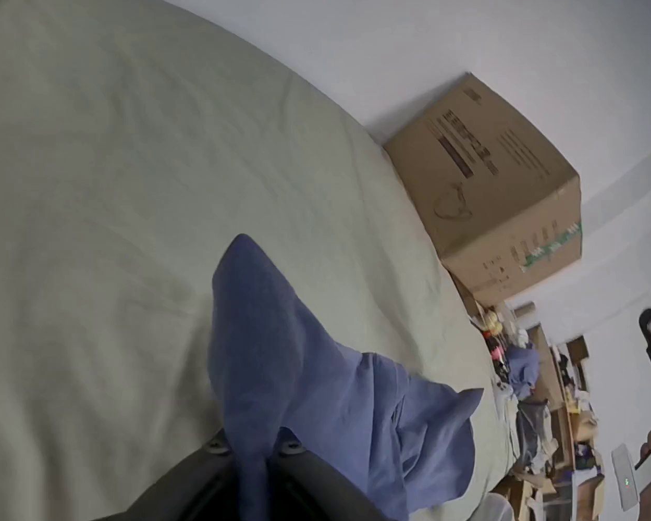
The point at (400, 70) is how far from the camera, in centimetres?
94.4
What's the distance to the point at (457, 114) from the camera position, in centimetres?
96.6
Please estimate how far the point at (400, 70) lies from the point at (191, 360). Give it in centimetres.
115.5
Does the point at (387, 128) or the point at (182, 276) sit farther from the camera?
point at (387, 128)
